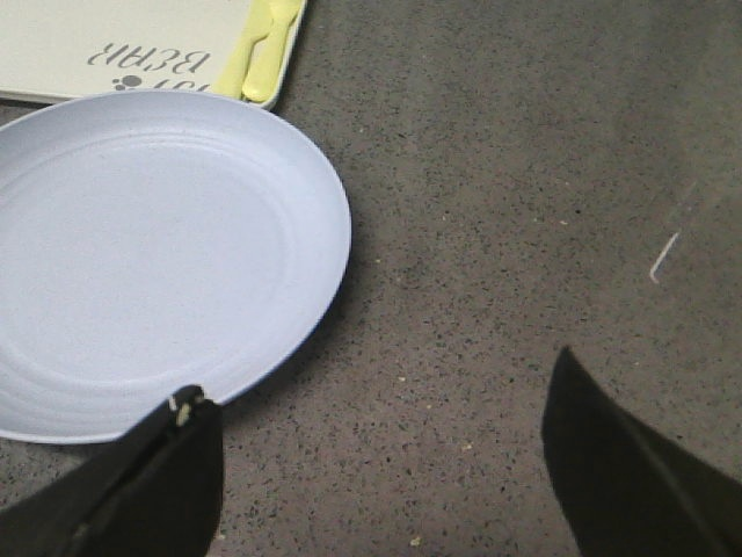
### Current distance from fingertips to the yellow utensil at 268,66? Answer in cm. Roughly is fine.
36 centimeters

